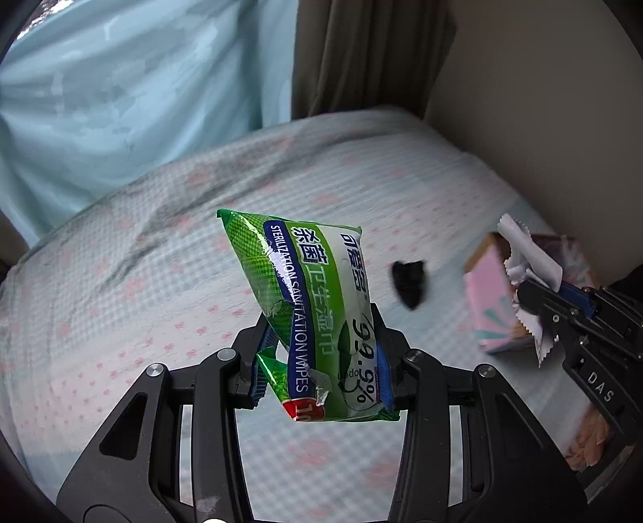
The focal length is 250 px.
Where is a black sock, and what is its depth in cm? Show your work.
Position in the image: (409, 282)
Edges: (406, 262), (412, 310)
Apparent span = sqrt((412 - 406)^2 + (310 - 262)^2) = 48 px
Physical span ≈ 7.5 cm
Depth = focal length * physical span / apparent span = 250 * 7.5 / 48 = 39.1 cm
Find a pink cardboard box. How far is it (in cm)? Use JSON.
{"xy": [492, 298], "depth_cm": 30.8}
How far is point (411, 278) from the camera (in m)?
0.359
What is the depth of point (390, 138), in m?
0.644
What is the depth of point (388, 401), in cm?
6.4
